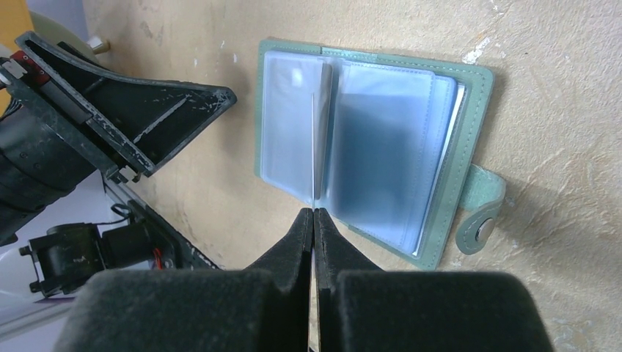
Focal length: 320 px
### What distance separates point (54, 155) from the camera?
20.0 cm

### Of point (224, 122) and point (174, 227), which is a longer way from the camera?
point (174, 227)

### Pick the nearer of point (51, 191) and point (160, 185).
point (51, 191)

